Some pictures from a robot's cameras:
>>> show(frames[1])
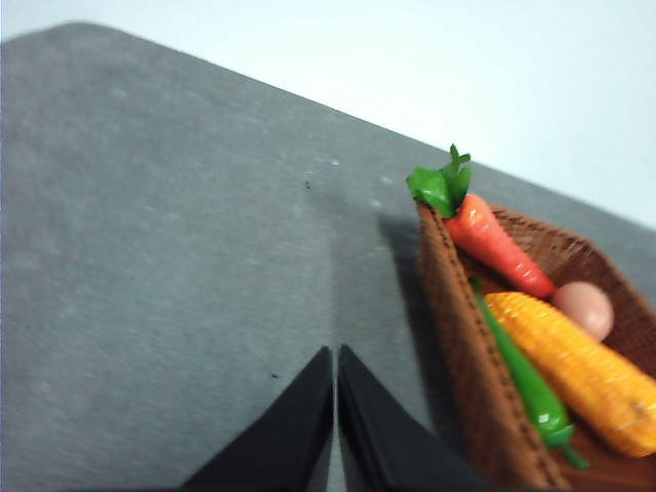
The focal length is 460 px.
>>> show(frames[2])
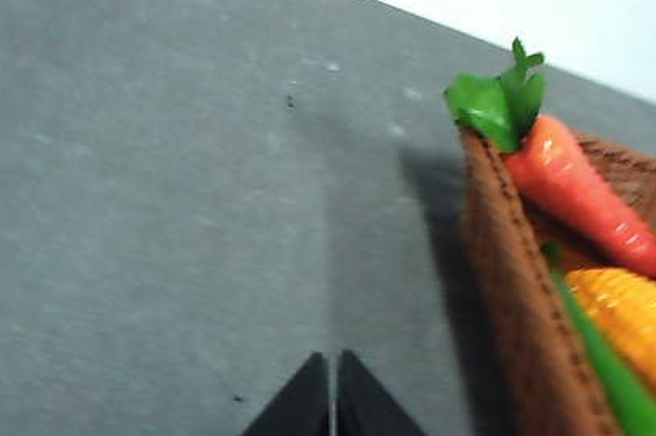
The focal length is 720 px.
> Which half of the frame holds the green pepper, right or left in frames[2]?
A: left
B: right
B
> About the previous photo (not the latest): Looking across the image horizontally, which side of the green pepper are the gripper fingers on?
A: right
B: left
B
